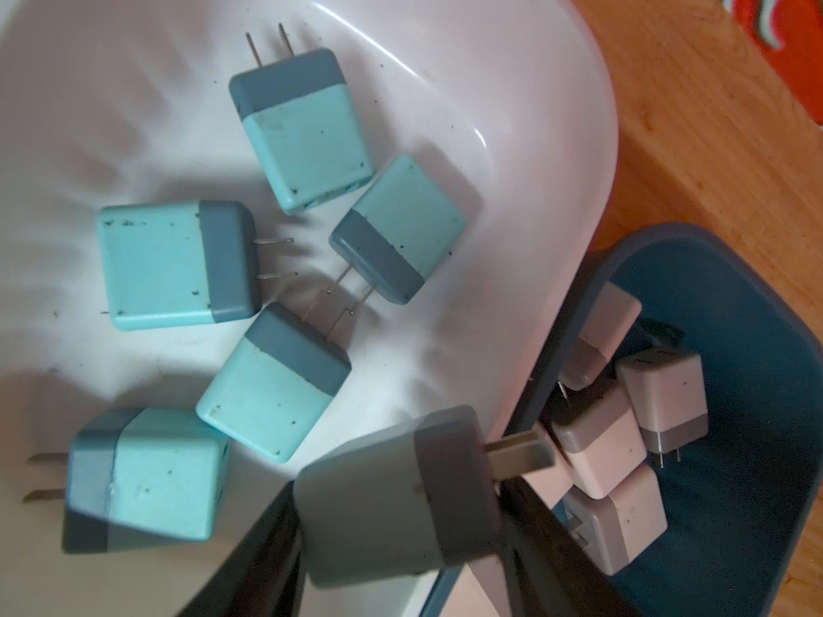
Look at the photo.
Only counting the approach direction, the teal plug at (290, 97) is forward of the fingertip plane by 3.1 inches.
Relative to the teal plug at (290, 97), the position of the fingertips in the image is lower.
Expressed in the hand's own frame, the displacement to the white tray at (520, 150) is 1.9 inches to the right, 3.0 inches up and 3.9 inches forward.
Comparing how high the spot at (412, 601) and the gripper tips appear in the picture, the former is lower.
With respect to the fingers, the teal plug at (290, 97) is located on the left.
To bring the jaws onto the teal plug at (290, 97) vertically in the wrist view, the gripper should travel 3.7 inches up.
